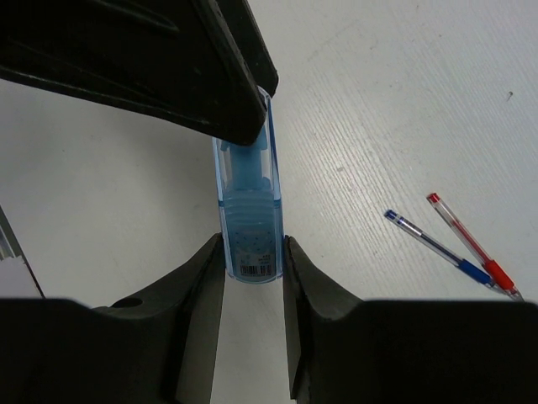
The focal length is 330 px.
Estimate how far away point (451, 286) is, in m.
0.321
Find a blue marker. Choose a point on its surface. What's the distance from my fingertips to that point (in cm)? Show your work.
Where the fingertips would meet: at (255, 243), depth ~ 14.9 cm
Blue marker: at (250, 228), depth ~ 13.0 cm
Ahead = object depth - fingertip depth = 13.0 - 14.9 = -1.9 cm
Right of the fingertips ~ -0.1 cm
Down from the fingertips ~ -0.8 cm
Distance = sqrt(ahead**2 + right**2 + down**2) = sqrt((-1.9)**2 + (-0.1)**2 + (-0.8)**2) = 2.1 cm
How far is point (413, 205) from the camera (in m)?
0.325
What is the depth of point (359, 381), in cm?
3.6
